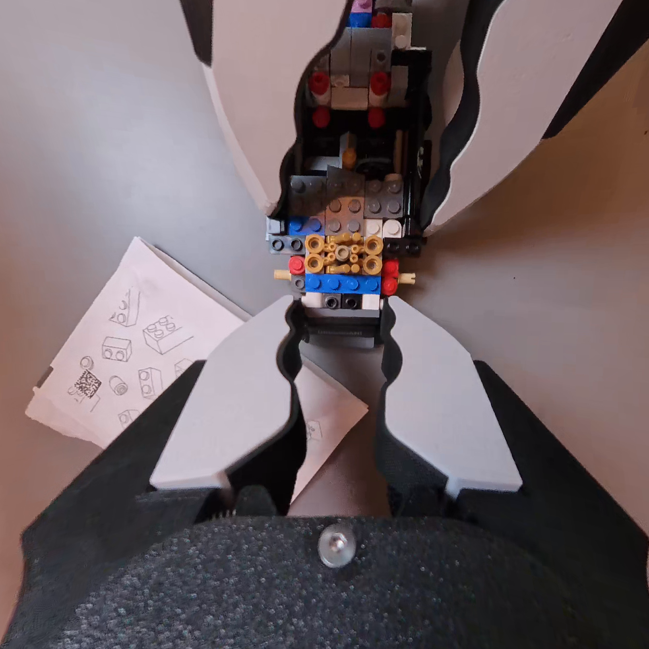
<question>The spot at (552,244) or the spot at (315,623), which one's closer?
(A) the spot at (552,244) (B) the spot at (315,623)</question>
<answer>B</answer>
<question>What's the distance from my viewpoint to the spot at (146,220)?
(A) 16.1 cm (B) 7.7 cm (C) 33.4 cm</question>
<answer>A</answer>
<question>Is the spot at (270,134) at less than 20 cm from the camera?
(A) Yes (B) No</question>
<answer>A</answer>
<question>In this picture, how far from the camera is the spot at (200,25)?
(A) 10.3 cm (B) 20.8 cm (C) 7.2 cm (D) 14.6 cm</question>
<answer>C</answer>
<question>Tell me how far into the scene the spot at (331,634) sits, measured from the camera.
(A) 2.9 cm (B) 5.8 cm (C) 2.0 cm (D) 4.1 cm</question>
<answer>D</answer>
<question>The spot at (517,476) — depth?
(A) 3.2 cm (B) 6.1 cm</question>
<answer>B</answer>
